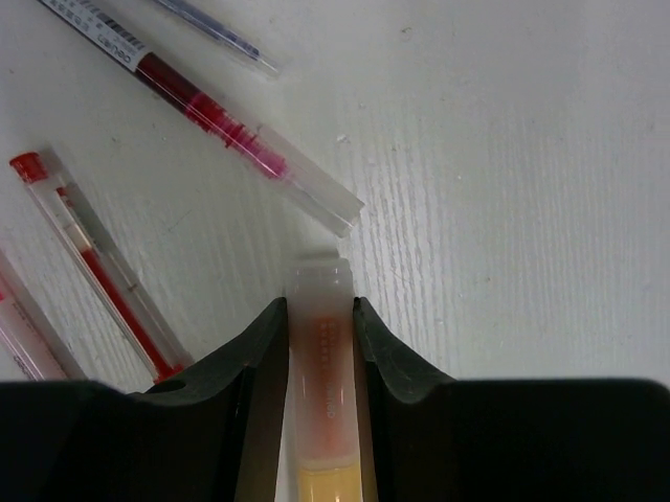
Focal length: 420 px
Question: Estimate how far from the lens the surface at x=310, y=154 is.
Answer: 14.2cm

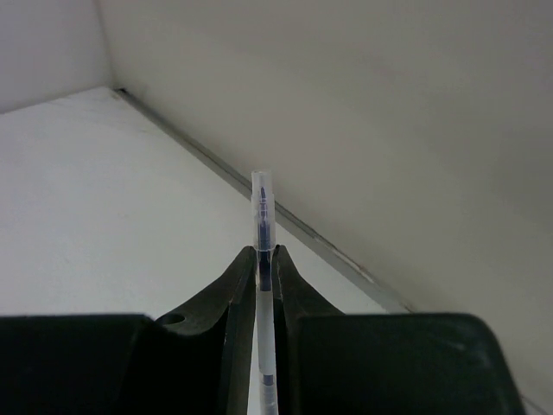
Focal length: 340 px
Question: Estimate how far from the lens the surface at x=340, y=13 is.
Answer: 36.6cm

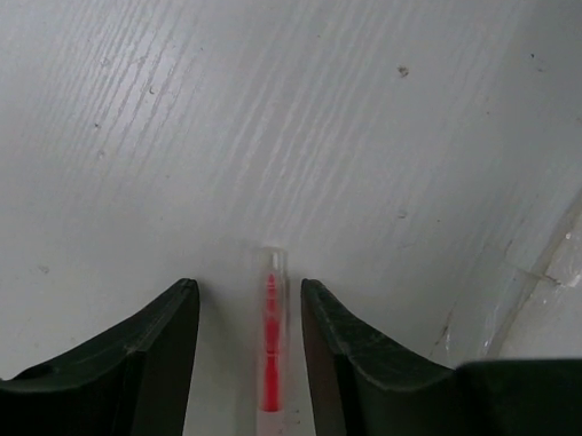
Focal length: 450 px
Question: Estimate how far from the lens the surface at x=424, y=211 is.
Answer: 14.9cm

